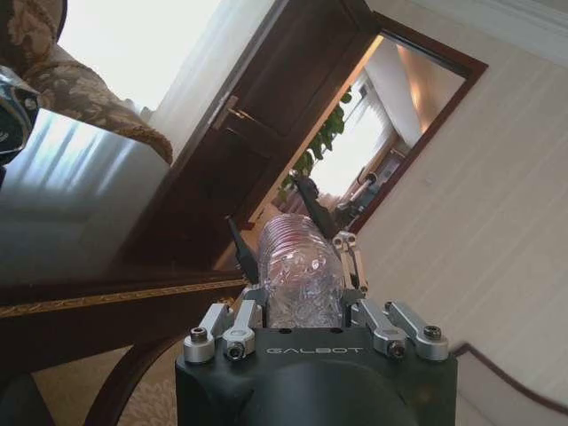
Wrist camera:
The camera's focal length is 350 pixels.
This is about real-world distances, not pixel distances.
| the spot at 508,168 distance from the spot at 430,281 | 82cm. |
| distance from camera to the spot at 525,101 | 206cm. |
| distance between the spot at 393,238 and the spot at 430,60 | 126cm. |
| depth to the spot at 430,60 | 241cm. |
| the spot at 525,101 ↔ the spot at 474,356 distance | 155cm. |
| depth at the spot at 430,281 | 221cm. |
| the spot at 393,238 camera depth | 234cm. |
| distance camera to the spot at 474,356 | 205cm. |
